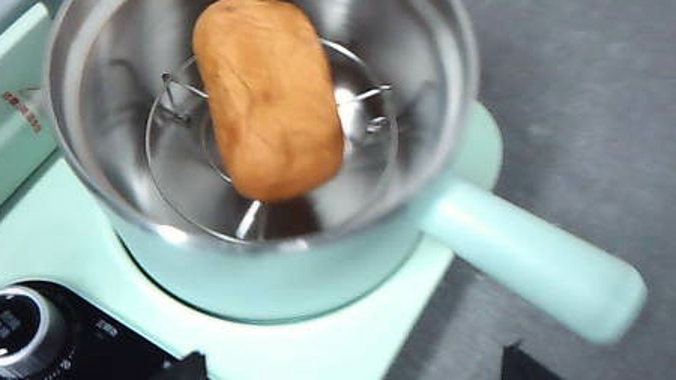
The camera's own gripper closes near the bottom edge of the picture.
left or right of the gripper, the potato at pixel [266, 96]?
left
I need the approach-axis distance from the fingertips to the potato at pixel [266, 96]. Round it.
~0.14 m
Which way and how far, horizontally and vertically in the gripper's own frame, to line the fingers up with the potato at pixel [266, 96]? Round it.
0.03 m left, 0.02 m up
